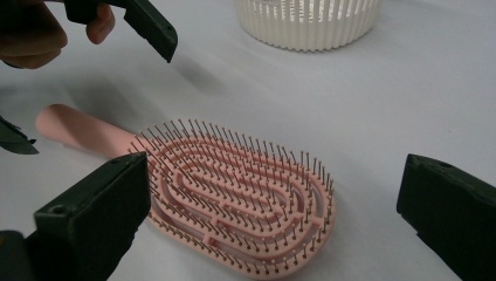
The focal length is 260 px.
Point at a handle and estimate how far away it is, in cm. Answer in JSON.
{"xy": [66, 125], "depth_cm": 18.6}
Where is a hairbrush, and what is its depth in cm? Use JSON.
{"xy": [243, 205], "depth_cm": 14.3}
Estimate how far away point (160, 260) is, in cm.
14.2
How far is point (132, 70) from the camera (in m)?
0.267
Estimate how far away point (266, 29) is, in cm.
24.0
